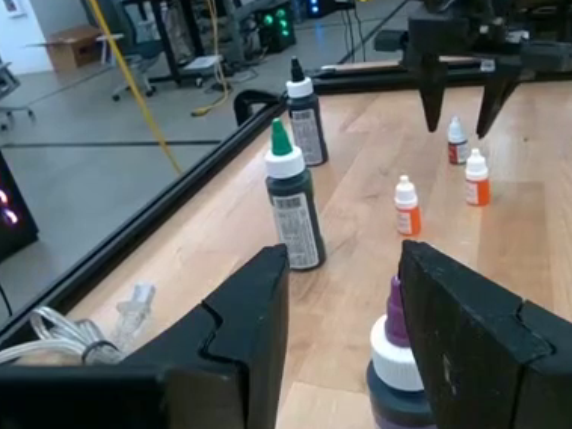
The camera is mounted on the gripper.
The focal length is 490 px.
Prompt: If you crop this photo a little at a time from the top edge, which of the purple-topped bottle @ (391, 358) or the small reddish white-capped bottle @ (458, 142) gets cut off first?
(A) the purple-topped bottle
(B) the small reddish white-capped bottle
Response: B

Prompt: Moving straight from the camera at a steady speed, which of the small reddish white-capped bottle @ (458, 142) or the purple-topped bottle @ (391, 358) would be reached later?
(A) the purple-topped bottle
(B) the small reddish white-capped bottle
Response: B

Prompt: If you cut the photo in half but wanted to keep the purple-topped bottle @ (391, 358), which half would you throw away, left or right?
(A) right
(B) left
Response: B

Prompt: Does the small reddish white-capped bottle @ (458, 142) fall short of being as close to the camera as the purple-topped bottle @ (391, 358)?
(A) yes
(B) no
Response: A

